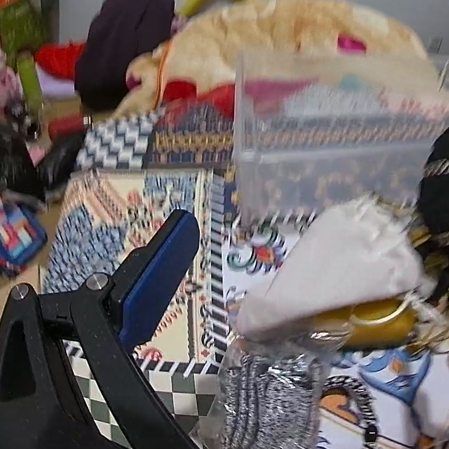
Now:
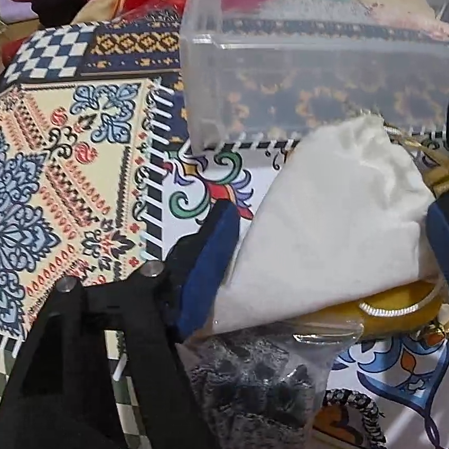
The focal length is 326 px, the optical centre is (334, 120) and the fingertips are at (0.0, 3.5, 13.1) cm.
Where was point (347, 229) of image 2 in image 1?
[344, 270]
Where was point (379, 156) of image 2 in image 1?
[371, 222]
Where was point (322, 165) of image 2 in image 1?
[331, 232]
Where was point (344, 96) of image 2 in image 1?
[351, 180]
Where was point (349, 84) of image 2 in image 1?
[356, 169]
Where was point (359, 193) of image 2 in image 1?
[354, 248]
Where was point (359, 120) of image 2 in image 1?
[360, 199]
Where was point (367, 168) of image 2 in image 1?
[362, 231]
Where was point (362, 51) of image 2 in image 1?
[363, 151]
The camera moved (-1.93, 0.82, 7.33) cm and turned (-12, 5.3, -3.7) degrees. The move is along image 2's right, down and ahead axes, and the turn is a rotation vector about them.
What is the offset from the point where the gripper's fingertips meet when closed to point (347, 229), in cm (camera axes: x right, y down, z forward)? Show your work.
In image 1: (344, 270)
Lens distortion: noticeable, but triangulation still works here
With the camera's turn undone = (344, 270) rotated by (12, -5.3, 3.7) degrees = (307, 193)
Shift in x = 307 − 347 = -40 px
Pixels from centre = 307 − 334 = -27 px
Depth = (focal length × move right − pixels from centre × move ahead) / shift = (326 × (-1.93) − (-27) × 7.33) / (-40) = (-629.18 − (-197.91)) / (-40) = -431.27 / (-40) = 10.8 cm
Right of the camera ≈ 0.4 cm
Down from the camera ≈ 3.8 cm
Offset = (right, down, depth) − fingertips = (0.4, 3.8, 10.8) − (0.0, 3.5, 13.1) = (0.4, 0.3, -2.3) cm
Would the fingertips close on that exact spot? yes
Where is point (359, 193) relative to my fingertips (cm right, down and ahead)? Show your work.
In image 1: (354, 248)
Lens distortion: small
With the camera's turn undone = (354, 248) rotated by (12, -5.3, 3.7) degrees = (318, 174)
Shift in x = 318 − 359 = -41 px
Pixels from centre = 318 − 334 = -16 px
Depth = (focal length × move right − pixels from centre × move ahead) / shift = (326 × (-1.93) − (-16) × 7.33) / (-41) = (-629.18 − (-117.28)) / (-41) = -511.9 / (-41) = 12.5 cm
Right of the camera = (x − centre x) × depth / focal length = (359 − 334) × 12.5 / 326 = 1.0 cm
Down from the camera = (y − centre y) × depth / focal length = (193 − 120) × 12.5 / 326 = 2.8 cm
Offset = (right, down, depth) − fingertips = (1.0, 2.8, 12.5) − (0.0, 3.5, 13.1) = (1.0, -0.7, -0.6) cm
Would the fingertips close on that exact spot? yes
